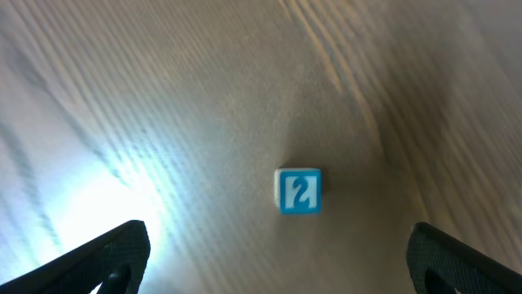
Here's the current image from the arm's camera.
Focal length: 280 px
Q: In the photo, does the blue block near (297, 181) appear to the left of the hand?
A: no
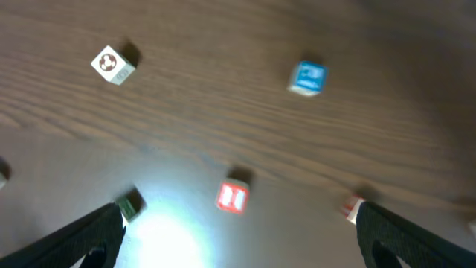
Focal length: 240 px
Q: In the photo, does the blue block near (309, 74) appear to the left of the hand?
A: no
